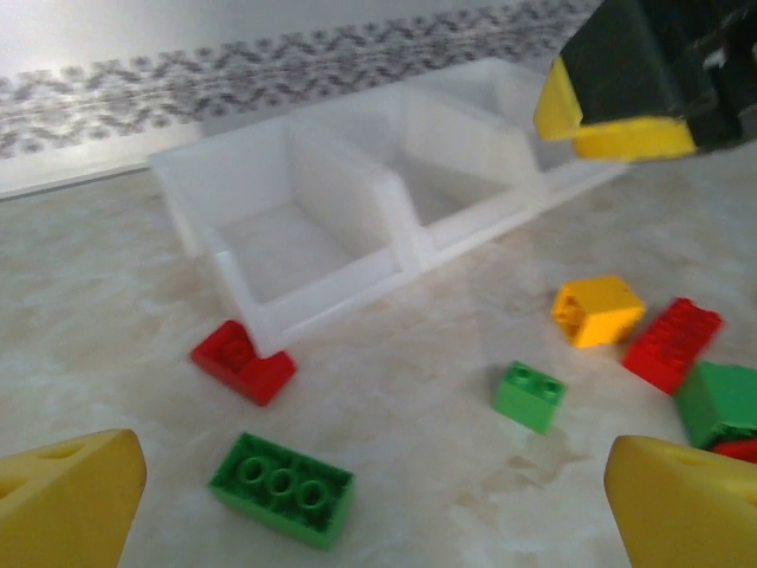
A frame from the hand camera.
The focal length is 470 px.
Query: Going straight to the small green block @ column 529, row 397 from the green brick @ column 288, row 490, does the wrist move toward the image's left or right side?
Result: Right
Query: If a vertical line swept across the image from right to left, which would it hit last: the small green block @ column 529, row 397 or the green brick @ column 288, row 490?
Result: The green brick
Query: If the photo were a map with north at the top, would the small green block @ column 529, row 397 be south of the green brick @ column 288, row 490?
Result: No
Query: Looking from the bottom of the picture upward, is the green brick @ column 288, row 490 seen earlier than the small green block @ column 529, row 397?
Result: Yes
